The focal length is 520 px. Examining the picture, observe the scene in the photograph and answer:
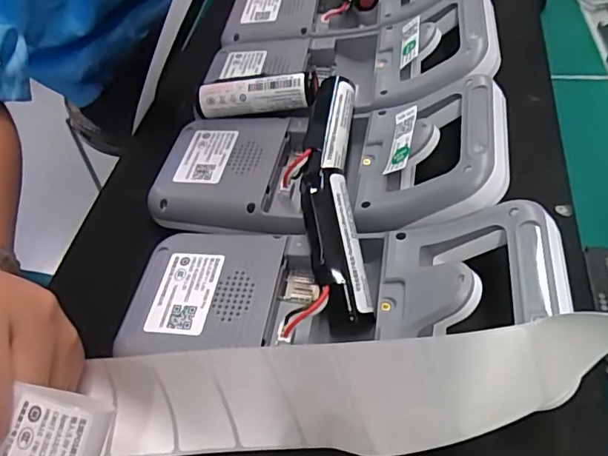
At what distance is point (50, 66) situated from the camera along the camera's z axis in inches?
24.36

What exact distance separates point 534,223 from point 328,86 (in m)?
0.130

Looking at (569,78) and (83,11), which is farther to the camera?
(83,11)

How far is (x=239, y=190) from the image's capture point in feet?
0.821

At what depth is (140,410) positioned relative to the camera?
20.5cm

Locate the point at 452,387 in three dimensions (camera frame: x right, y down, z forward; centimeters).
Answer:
(4.1, 4.4, 14.4)

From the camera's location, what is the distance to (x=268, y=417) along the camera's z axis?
180 mm

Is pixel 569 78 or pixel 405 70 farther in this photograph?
pixel 569 78

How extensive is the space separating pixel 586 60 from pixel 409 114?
0.185m

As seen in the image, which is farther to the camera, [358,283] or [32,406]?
[358,283]

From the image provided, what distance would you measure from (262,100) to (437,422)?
0.612 feet

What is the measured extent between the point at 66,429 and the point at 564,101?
1.088 feet

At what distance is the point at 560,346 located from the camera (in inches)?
5.19

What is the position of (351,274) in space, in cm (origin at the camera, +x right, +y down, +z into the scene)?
(1.9, 1.8, 20.5)

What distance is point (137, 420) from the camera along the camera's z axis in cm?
20.4

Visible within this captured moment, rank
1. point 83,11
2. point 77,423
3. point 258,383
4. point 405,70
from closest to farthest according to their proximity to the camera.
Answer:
point 77,423
point 258,383
point 405,70
point 83,11

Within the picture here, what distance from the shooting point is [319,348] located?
0.513 ft

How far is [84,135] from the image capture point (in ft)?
2.662

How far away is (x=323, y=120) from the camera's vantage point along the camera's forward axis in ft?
0.832

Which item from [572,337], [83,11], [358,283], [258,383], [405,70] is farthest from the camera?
[83,11]

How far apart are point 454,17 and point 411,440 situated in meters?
0.240

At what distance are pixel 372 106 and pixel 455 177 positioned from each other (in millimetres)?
84

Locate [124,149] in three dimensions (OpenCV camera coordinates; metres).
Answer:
(-0.269, -0.117, 0.780)
